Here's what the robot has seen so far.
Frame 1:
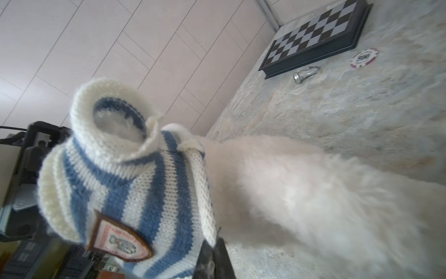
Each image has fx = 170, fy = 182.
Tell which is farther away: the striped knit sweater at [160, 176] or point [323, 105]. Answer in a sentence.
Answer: Of the striped knit sweater at [160, 176] and point [323, 105], the more distant from the viewpoint is point [323, 105].
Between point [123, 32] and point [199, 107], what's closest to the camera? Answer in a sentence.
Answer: Between point [199, 107] and point [123, 32], the nearer to the camera turns out to be point [123, 32].
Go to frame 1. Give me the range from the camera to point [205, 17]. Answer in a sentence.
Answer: Point [205, 17] is at a depth of 0.671 m.
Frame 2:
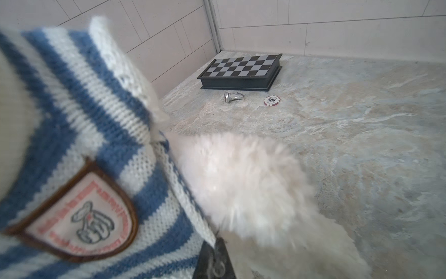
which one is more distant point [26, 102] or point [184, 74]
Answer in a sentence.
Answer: Of point [26, 102] and point [184, 74], the more distant from the viewpoint is point [184, 74].
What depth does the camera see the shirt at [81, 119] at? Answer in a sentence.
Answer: From the look of it, the shirt at [81, 119] is 0.061 m from the camera.
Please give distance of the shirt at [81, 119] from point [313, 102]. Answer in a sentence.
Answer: A string stretched from the shirt at [81, 119] to point [313, 102] would measure 0.457 m.
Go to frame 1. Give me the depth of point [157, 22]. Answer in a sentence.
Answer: The z-distance from the camera to point [157, 22] is 0.612 m.
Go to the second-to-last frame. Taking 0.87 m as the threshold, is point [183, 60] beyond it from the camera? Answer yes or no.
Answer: No
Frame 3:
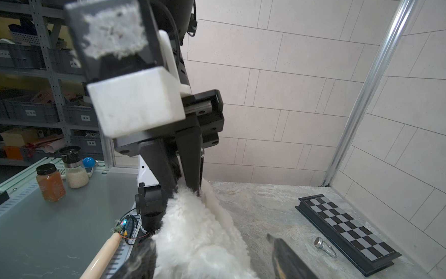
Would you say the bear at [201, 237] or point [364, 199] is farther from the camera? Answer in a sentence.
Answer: Between point [364, 199] and the bear at [201, 237], the one that lies farther from the camera is point [364, 199].
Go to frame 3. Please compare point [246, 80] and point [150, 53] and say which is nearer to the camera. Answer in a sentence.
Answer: From the camera's viewpoint, the closer of point [246, 80] and point [150, 53] is point [150, 53].
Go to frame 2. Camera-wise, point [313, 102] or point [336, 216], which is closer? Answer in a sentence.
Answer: Between point [336, 216] and point [313, 102], the nearer to the camera turns out to be point [336, 216].
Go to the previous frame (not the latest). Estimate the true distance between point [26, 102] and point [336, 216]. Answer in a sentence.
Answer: The segment joining point [26, 102] and point [336, 216] has a length of 0.330 m.
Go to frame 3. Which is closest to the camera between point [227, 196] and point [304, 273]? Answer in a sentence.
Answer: Measured from the camera, the closer of point [227, 196] and point [304, 273] is point [304, 273].
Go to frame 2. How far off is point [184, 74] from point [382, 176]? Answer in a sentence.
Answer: Going straight from point [382, 176] to point [184, 74] covers 0.735 m.
